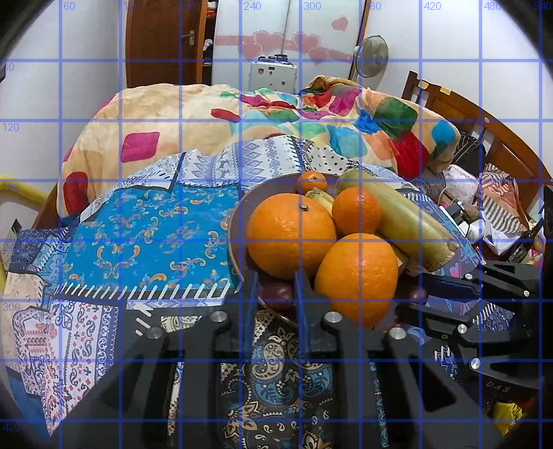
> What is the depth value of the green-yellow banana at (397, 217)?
13.8 centimetres
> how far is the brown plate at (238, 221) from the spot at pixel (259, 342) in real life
10.2 centimetres
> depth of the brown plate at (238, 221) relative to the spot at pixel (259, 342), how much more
5.6 centimetres
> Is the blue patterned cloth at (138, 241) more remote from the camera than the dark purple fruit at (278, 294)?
yes
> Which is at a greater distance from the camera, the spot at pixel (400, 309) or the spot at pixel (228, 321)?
the spot at pixel (400, 309)
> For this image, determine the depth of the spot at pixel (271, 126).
39.9 centimetres
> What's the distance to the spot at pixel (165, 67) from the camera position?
162.4 centimetres
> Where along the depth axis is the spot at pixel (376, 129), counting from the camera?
58.4 centimetres
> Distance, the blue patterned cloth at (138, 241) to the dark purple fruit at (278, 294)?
14.5 centimetres
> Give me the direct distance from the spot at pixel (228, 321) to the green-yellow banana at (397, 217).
13.1 centimetres
